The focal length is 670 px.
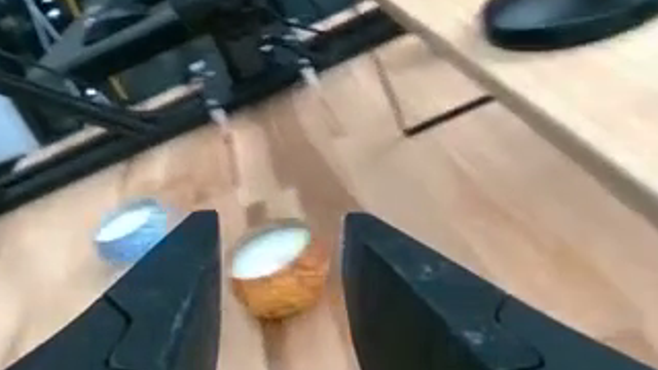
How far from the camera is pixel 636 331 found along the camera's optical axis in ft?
1.054

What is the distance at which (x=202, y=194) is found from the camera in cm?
59.7

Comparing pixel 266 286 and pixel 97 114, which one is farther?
pixel 97 114

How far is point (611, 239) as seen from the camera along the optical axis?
0.374 meters

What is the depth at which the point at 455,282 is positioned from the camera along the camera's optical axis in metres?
0.083

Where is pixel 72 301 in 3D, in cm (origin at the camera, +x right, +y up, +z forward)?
(-20.6, -9.4, 52.1)

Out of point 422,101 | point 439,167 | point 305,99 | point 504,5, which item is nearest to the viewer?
point 504,5

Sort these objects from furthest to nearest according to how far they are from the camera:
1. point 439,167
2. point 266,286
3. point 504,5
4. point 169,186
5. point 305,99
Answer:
point 305,99
point 169,186
point 439,167
point 266,286
point 504,5

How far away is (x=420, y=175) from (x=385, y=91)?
0.169 meters

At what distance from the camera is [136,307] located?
70 mm

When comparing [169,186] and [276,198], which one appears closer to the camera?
[276,198]

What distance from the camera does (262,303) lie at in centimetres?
40.1

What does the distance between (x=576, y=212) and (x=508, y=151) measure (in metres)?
0.088

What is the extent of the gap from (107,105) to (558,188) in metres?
0.510

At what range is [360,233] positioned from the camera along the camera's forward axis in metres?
0.098

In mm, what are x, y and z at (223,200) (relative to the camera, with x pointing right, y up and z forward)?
(-93, -13, 574)

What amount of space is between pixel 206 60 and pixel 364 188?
0.434 m

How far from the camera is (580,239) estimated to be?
383mm

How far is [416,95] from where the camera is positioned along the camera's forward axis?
0.607 m

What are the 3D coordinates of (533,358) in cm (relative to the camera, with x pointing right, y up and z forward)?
(1.8, -1.6, 6.6)

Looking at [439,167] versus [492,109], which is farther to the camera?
[492,109]

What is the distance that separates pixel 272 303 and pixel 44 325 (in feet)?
0.715
